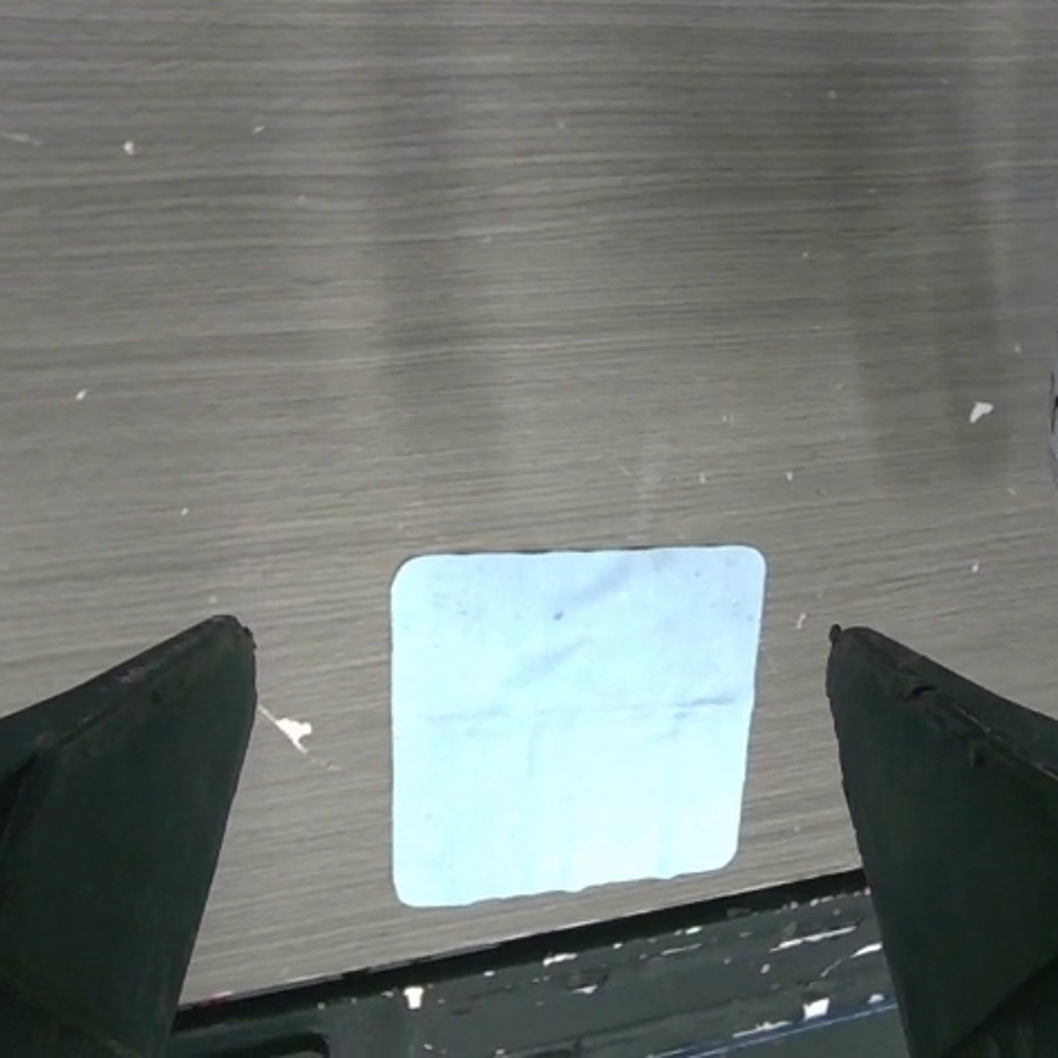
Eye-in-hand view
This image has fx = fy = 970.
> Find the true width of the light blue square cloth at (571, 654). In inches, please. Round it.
5 inches
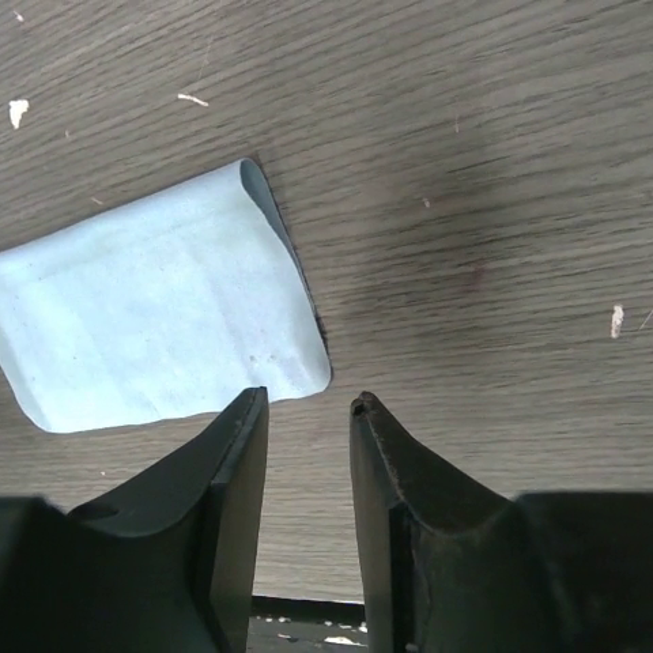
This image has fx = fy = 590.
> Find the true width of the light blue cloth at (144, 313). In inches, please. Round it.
3 inches
